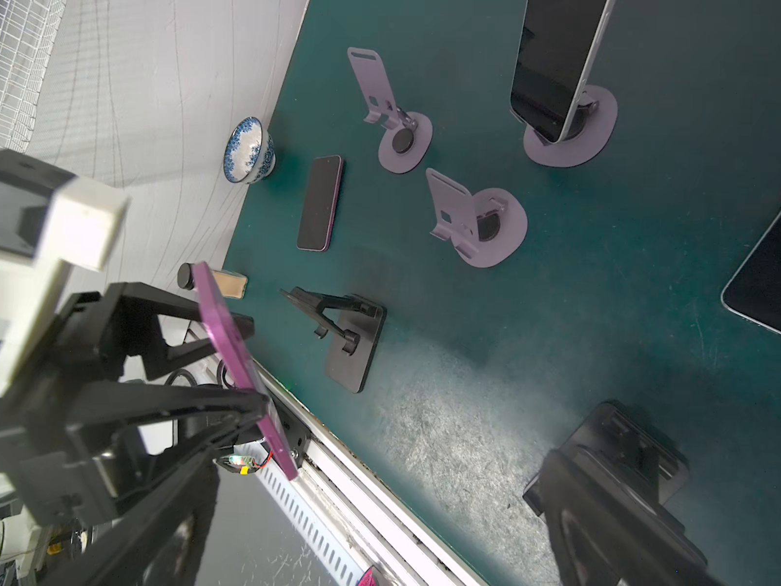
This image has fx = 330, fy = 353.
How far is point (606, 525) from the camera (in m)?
0.068
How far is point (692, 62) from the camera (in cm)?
29.8
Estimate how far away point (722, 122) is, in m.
0.278
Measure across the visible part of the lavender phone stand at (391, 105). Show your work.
Real size ≈ 14.8 cm
Edge pixels: (370, 50), (414, 167)
Apparent size = √((414 − 370)² + (167 − 50)²) = 125 px
